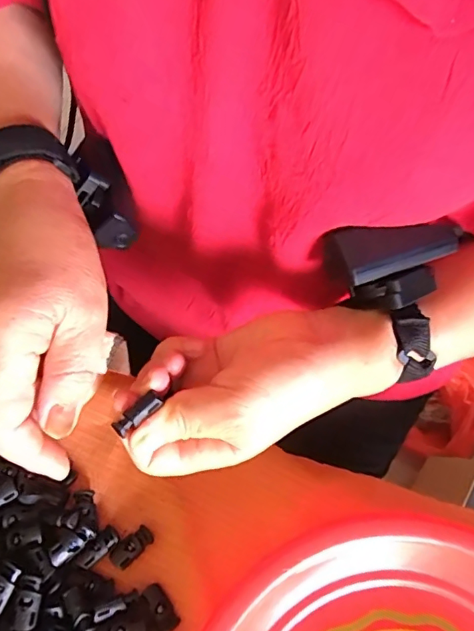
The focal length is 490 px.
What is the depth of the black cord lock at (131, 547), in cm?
30.8
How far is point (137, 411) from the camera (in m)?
0.251
